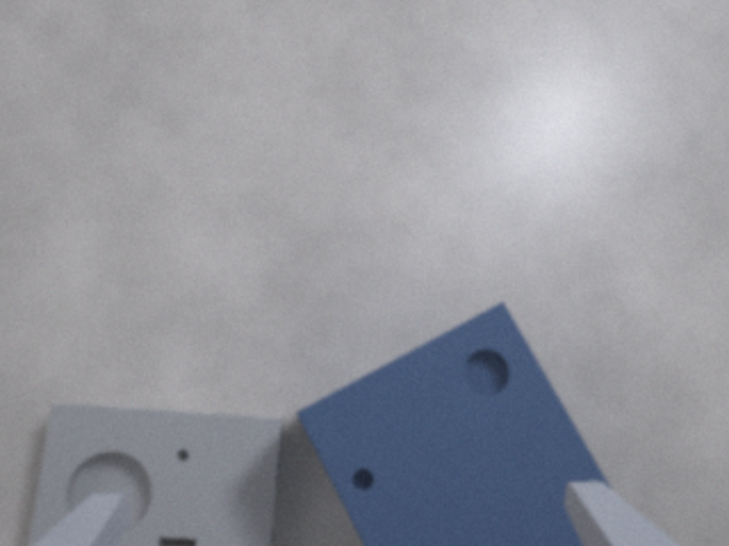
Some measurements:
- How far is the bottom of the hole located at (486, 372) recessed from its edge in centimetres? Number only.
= 0.5
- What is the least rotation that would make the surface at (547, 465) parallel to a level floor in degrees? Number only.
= 0
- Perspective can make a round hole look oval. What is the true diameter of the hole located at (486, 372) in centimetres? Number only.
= 1.5
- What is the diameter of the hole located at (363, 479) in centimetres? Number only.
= 0.6
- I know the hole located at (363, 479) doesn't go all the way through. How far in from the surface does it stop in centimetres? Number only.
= 0.5
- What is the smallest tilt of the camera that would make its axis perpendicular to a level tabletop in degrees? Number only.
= 16
